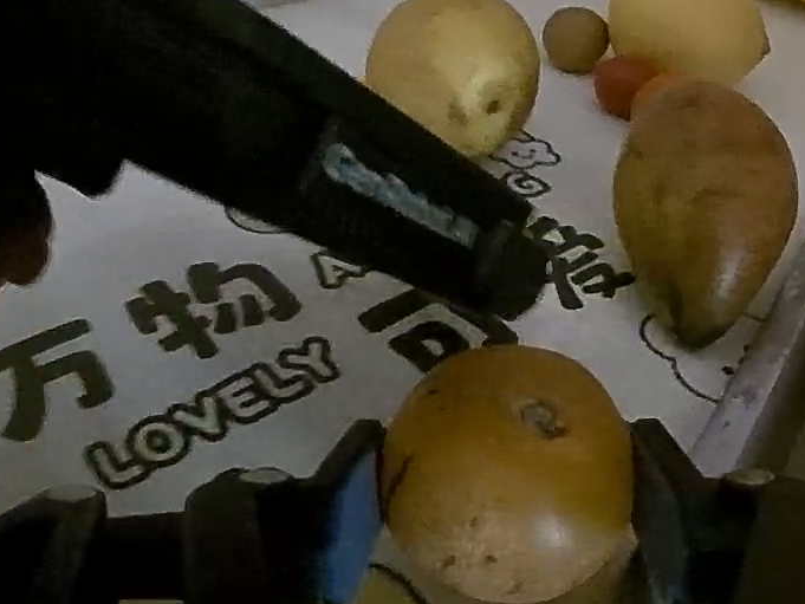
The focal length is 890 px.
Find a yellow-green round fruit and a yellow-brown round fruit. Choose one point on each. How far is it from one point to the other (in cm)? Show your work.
Yellow-green round fruit: at (677, 13), depth ~ 32.2 cm
Yellow-brown round fruit: at (507, 484), depth ~ 11.2 cm
Gap across the image ~ 13.1 cm
Depth gap = 32.2 - 11.2 = 21.0 cm
Distance = sqrt(gap across the image**2 + depth gap**2) = sqrt(13.1**2 + 21.0**2) = 24.8 cm
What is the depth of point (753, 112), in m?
0.23
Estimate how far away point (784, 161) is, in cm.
22.3
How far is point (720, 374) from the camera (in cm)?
21.7
